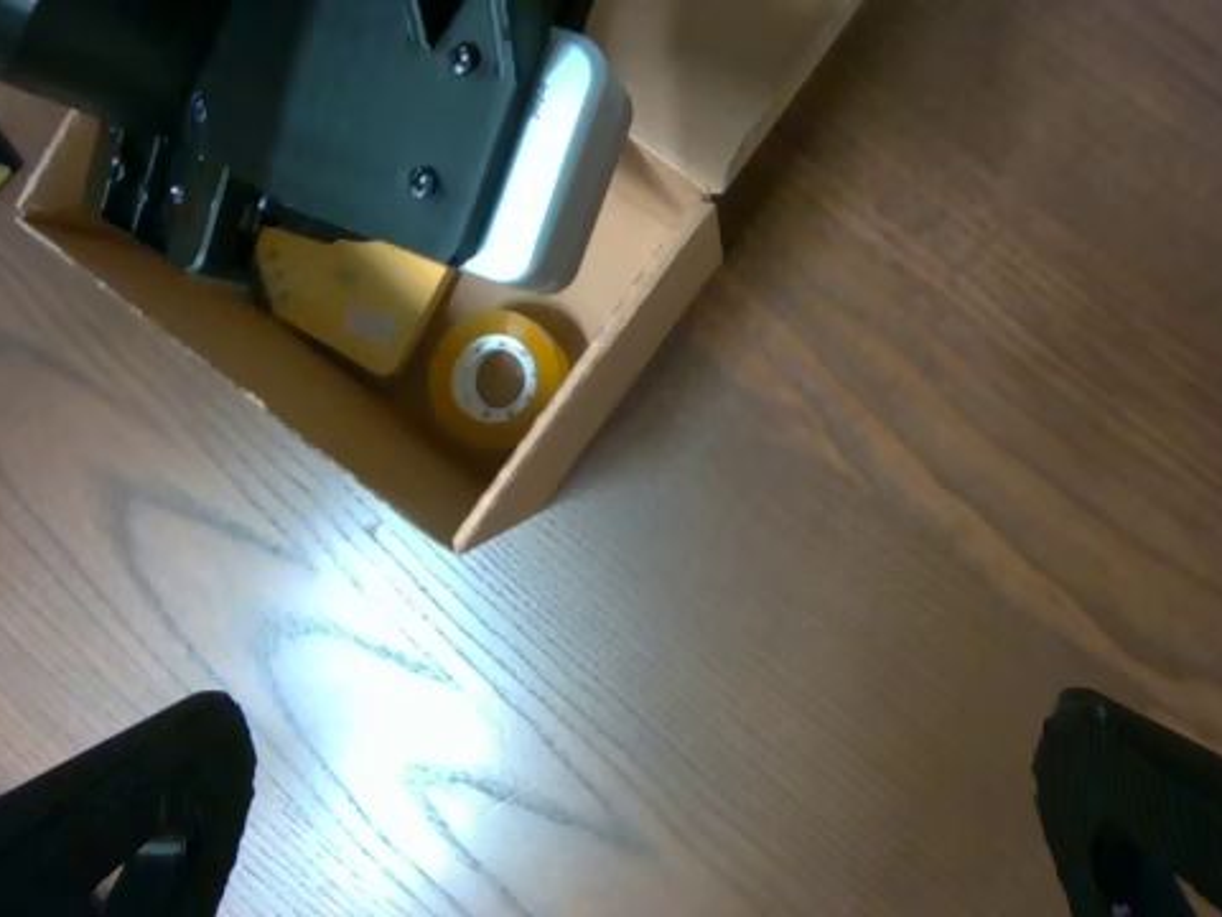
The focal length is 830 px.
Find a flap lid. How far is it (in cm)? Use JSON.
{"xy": [716, 59], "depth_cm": 23.3}
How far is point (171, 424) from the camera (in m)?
0.38
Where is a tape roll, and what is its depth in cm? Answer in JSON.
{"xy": [490, 419], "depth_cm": 33.8}
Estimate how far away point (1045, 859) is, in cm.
33.4
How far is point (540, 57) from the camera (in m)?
0.13
